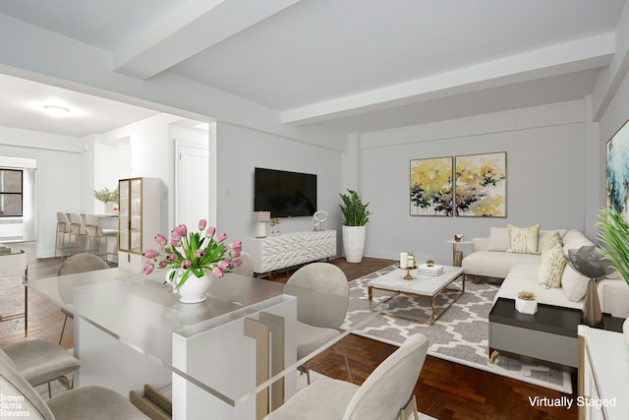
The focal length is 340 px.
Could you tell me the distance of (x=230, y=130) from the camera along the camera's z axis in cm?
499

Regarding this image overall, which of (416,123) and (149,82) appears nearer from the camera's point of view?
(149,82)

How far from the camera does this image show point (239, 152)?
16.9 ft

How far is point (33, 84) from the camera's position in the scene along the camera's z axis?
4379 millimetres

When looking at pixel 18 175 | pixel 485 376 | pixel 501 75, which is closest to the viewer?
pixel 485 376

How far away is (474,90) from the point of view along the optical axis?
4.04 m

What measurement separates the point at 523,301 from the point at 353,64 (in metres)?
2.85

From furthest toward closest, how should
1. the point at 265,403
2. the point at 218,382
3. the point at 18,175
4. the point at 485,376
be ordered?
the point at 18,175 > the point at 485,376 > the point at 265,403 > the point at 218,382

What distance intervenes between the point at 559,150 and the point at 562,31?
2.93m

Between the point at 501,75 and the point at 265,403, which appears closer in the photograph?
the point at 265,403

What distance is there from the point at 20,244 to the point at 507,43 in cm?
1197

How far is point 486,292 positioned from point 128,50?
190 inches

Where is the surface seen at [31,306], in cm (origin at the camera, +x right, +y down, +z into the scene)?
(-309, 105, 372)

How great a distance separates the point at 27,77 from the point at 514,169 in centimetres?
657

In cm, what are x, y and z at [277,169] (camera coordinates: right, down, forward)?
(-64, -70, 589)

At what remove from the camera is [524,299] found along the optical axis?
247 centimetres

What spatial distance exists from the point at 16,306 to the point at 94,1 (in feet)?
10.8

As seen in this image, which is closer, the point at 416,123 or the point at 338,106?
the point at 338,106

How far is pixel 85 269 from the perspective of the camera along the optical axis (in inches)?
99.6

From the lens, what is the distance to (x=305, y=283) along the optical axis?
2.18 metres

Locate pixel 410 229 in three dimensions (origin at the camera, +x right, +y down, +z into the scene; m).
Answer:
(1.92, 0.39, 6.81)

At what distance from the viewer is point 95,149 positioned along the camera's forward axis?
7312 mm

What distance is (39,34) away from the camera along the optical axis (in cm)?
297
